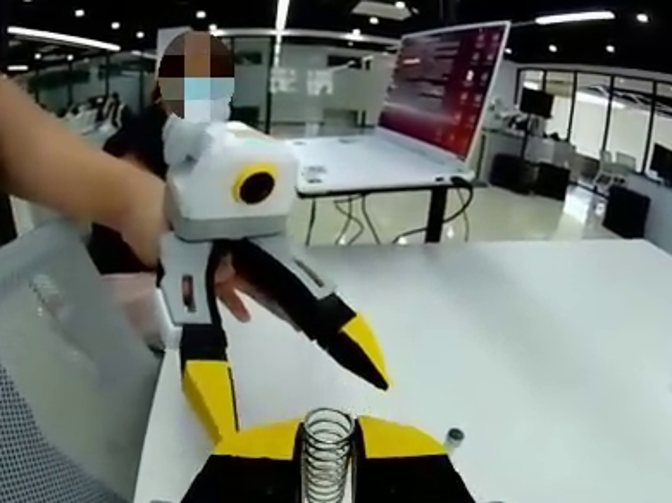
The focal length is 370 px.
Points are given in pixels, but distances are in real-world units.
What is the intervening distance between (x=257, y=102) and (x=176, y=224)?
5817mm

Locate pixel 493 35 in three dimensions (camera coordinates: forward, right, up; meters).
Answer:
(0.431, 0.233, 0.315)

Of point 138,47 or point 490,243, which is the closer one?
point 490,243

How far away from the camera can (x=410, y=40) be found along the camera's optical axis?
2.198 feet

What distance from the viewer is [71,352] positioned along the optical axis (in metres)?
0.22

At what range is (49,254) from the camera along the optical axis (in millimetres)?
226

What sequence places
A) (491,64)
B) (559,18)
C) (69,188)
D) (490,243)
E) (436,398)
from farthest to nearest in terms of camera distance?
1. (559,18)
2. (490,243)
3. (491,64)
4. (436,398)
5. (69,188)

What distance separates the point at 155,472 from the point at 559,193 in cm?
530.5

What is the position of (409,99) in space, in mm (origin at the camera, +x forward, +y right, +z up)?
(654, 143, 294)

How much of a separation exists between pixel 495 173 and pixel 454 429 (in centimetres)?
498.4

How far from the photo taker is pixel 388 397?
314 millimetres

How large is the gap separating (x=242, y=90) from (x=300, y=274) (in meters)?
5.87

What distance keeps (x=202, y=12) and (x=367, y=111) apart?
3115 mm

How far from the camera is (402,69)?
69.2 centimetres

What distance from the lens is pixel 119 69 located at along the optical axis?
4.47 metres

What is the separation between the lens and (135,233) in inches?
9.50

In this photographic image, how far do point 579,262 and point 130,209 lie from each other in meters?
0.77

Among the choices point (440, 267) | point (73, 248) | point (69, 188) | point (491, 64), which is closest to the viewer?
point (69, 188)

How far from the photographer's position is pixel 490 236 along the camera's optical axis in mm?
2950

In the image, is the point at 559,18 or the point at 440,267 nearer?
the point at 440,267

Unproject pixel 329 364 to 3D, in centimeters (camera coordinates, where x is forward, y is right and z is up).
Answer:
(35.3, -0.5, -11.2)

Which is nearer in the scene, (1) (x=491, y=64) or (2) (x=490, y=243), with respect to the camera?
(1) (x=491, y=64)

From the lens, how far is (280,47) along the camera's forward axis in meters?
5.18
